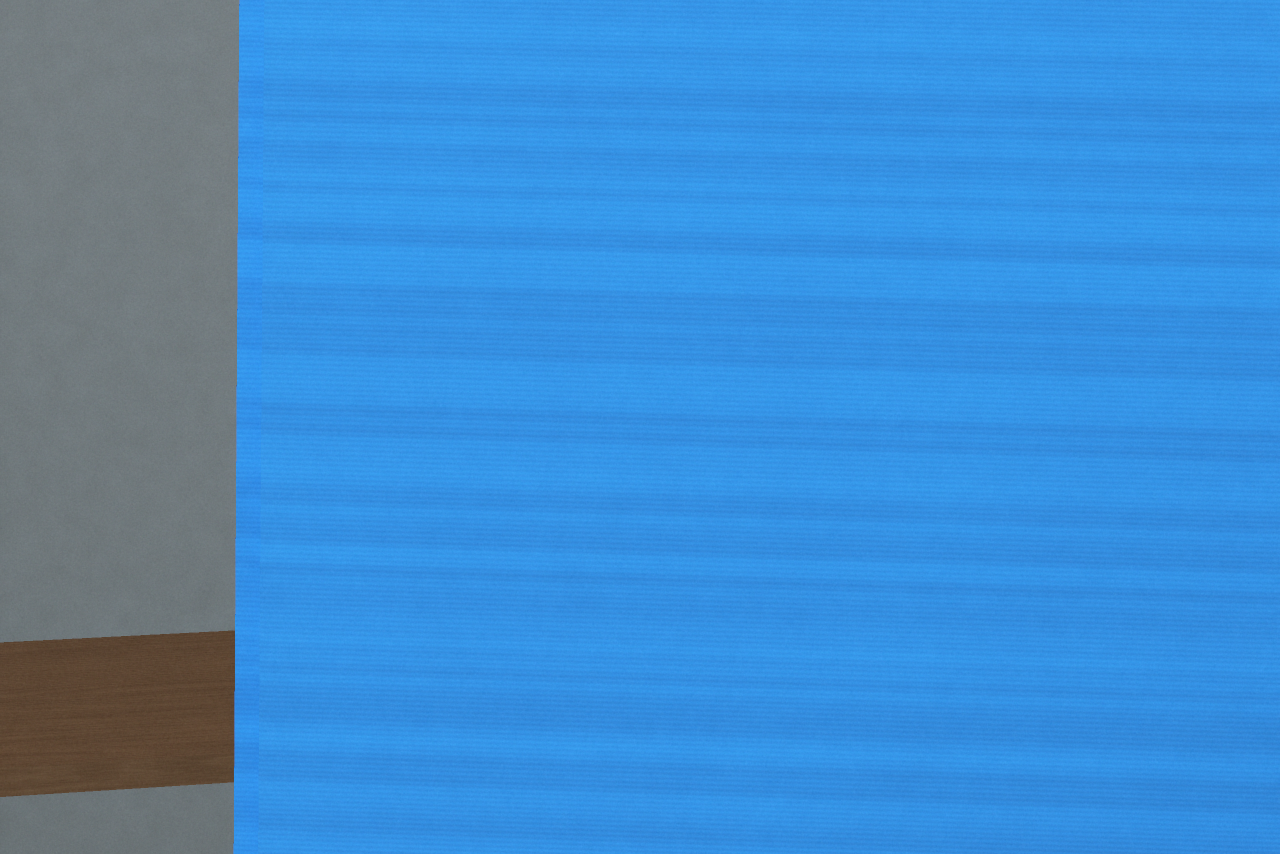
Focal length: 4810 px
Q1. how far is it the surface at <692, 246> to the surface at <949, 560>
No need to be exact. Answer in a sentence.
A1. That's roughly 47 mm.

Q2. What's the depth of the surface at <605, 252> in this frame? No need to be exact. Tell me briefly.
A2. 558 mm from the camera.

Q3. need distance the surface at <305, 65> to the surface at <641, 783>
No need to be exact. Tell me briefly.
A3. 93 mm

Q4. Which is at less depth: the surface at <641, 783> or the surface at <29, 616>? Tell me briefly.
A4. The surface at <641, 783>, I think.

